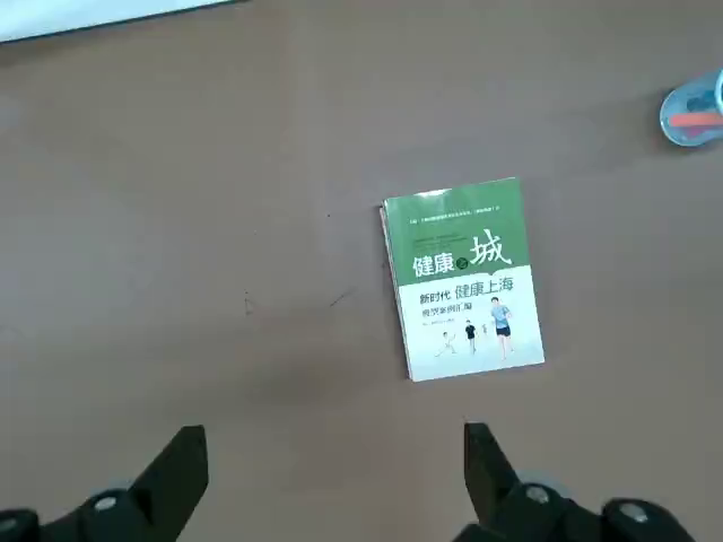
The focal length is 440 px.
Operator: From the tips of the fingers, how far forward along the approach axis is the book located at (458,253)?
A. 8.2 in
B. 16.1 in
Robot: B
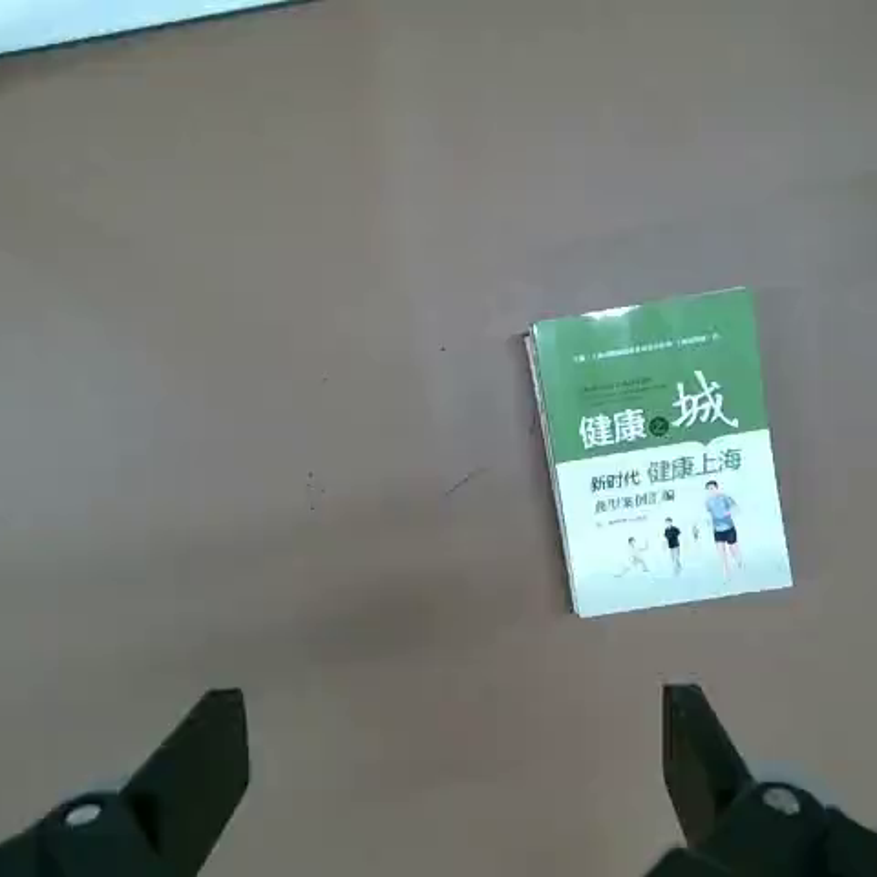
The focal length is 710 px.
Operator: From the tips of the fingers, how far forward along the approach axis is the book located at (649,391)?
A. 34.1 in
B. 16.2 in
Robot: B
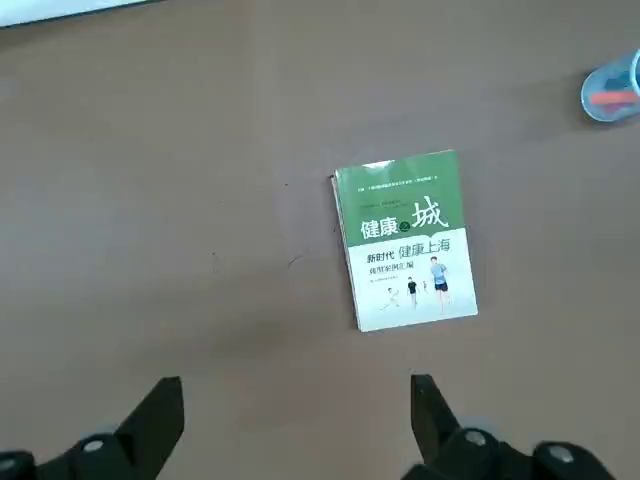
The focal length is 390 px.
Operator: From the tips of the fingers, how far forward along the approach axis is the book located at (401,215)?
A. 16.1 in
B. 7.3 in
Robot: A
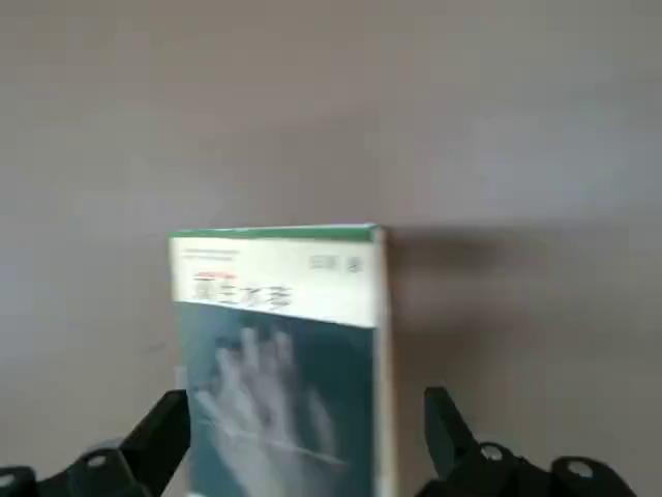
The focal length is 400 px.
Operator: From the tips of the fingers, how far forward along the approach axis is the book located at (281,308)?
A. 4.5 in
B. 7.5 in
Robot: A
